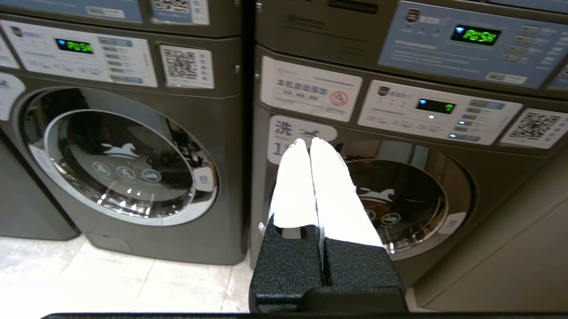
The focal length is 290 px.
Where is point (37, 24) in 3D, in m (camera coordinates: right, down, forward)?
(-0.468, -0.256, 0.545)

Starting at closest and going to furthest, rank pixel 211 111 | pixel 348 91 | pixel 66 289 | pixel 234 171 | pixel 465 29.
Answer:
pixel 465 29, pixel 348 91, pixel 211 111, pixel 234 171, pixel 66 289

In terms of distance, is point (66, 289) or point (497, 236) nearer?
point (497, 236)

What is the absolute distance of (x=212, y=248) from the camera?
3.742ft

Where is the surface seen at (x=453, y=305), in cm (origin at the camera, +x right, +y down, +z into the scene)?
(67.9, 58.5, 115.6)

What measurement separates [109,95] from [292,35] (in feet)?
1.468

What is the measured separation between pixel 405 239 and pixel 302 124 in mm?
540

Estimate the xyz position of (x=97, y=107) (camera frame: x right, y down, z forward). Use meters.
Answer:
(-0.450, -0.126, 0.693)

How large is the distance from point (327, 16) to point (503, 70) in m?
0.313

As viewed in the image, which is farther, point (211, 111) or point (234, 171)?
point (234, 171)

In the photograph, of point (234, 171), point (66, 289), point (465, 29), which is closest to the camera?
point (465, 29)

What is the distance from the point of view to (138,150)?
2.622ft

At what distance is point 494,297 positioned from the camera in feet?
3.467

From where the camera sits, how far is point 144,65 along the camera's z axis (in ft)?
1.944

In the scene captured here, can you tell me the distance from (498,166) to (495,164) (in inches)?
0.44

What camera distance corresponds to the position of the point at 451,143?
0.610m

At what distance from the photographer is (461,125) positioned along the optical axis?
0.574 m

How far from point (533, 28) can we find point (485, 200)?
0.458 meters

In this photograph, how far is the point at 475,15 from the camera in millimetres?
434

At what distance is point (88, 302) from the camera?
1115 mm

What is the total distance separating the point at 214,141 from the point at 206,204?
0.275m

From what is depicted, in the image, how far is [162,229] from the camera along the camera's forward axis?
1.055 meters

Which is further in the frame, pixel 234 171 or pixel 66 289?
pixel 66 289
